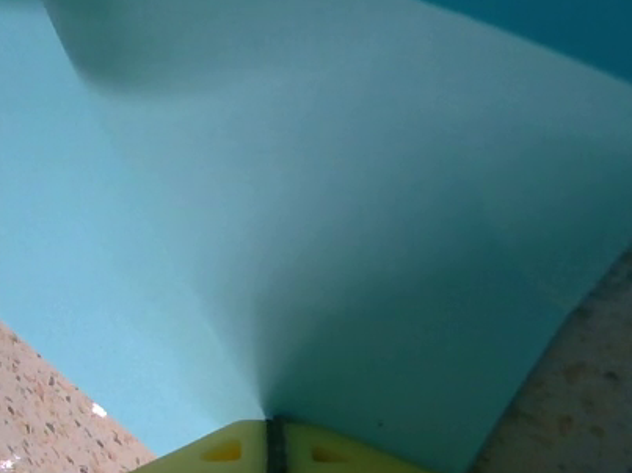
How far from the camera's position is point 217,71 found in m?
0.076

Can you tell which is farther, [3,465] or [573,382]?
[3,465]

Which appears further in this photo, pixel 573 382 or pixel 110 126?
pixel 110 126

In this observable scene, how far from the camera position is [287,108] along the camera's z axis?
73mm

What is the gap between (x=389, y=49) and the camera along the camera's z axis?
6.4cm

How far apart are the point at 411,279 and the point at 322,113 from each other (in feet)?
0.070

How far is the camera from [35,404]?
0.447 feet

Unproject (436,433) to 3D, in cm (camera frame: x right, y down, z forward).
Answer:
(1.5, 2.4, 7.7)

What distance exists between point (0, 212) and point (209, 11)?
0.070 metres

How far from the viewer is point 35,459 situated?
0.480 ft

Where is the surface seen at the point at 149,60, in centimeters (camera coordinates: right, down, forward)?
(-2.3, -2.4, 8.2)

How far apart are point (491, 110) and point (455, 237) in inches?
0.54

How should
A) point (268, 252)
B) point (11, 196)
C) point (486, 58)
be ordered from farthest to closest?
point (11, 196) → point (268, 252) → point (486, 58)

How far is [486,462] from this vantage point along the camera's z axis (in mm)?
76

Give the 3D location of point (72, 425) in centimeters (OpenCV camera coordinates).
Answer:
(-5.3, 4.1, 12.9)

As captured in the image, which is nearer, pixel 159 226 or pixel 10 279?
pixel 159 226

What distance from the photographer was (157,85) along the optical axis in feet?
0.270

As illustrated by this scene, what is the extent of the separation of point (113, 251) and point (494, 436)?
65mm

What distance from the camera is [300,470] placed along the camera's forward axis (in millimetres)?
74

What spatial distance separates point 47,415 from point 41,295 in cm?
3.3

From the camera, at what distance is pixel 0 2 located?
97 mm

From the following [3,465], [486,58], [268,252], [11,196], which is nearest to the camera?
[486,58]
